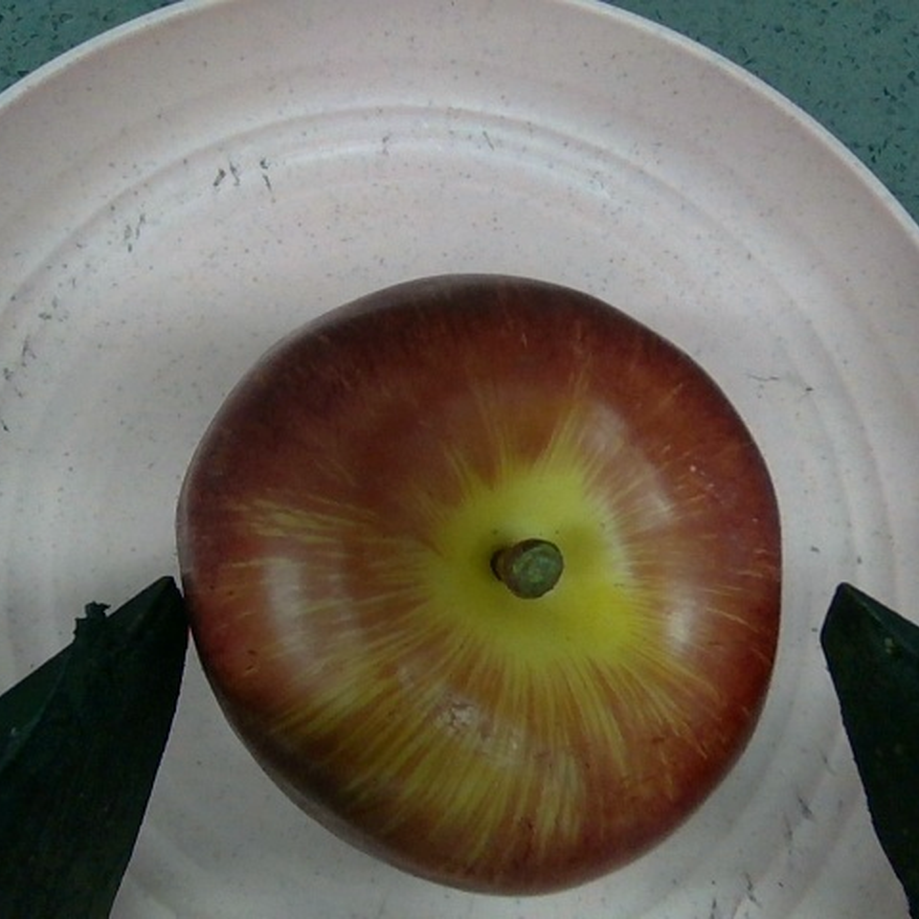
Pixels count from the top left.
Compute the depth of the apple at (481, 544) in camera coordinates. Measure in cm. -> Roughly 8.0 cm.
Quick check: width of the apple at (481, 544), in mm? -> Roughly 70 mm.
